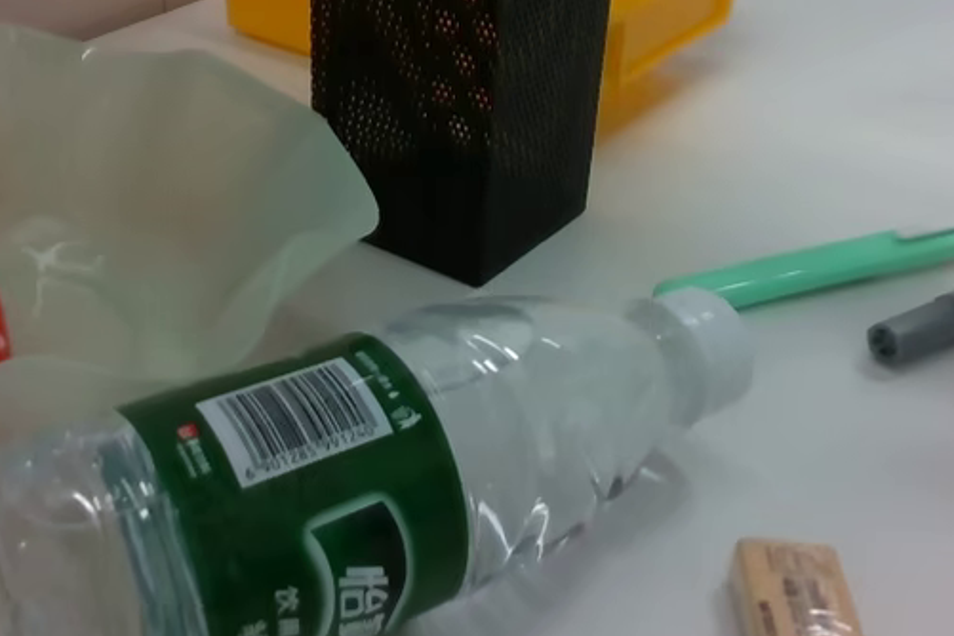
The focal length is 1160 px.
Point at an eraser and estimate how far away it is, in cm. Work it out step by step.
Pixel: (800, 600)
Opposite edges: (734, 602), (854, 602)
Size in pixels = 854 − 734 = 120 px
Real size ≈ 2.4 cm
Depth = focal length × real size ÷ size in pixels = 1160 × 2.4 ÷ 120 = 23.2 cm
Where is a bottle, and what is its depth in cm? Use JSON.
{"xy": [355, 499], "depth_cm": 20.8}
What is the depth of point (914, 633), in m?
0.254
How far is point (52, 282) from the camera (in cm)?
35.9
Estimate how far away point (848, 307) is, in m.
0.370
